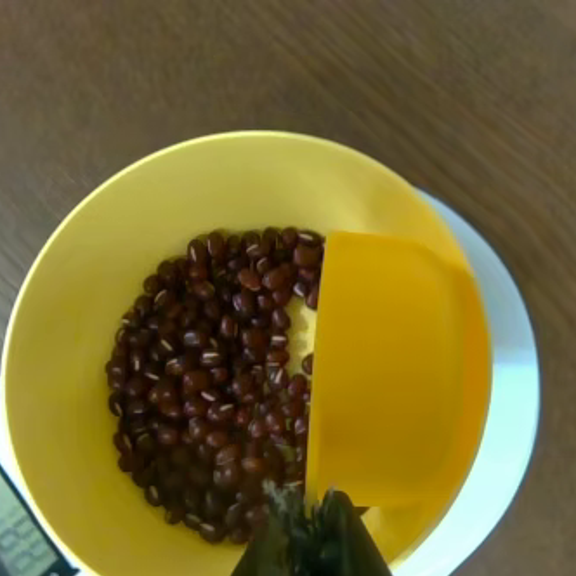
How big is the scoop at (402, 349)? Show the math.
Actual span: about 5.6 cm
Edges: (392, 506), (410, 239)
Apparent span = sqrt((410 - 392)^2 + (506 - 239)^2) = 268 px
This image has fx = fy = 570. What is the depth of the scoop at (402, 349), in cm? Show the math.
Distance from the camera = focal length * actual span / apparent span = 570 * 5.6 / 268 = 11.9 cm
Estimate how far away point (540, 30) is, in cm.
25.4
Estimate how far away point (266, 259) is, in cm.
17.8
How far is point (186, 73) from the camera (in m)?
0.259
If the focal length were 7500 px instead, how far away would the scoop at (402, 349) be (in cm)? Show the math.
Distance from the camera = focal length * actual span / apparent span = 7500 * 5.6 / 268 = 156.7 cm
